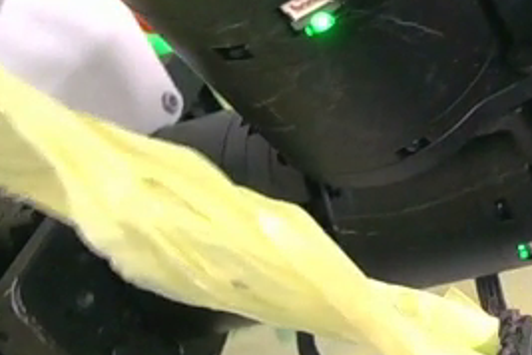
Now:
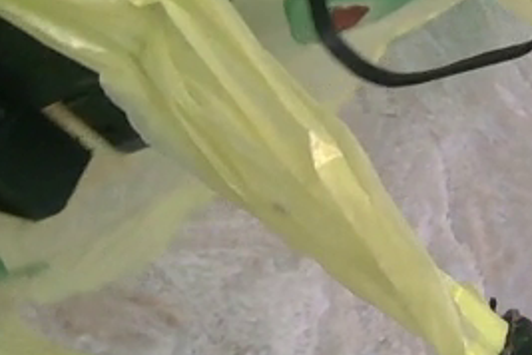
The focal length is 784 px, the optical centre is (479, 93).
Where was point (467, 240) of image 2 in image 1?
out of view
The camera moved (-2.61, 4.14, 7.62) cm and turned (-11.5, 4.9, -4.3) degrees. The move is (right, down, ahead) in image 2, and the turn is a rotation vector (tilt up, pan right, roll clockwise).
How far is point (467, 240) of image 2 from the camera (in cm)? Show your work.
Same point in image 1: out of view, so can't triangulate
Estimated depth ≈ 35.4 cm
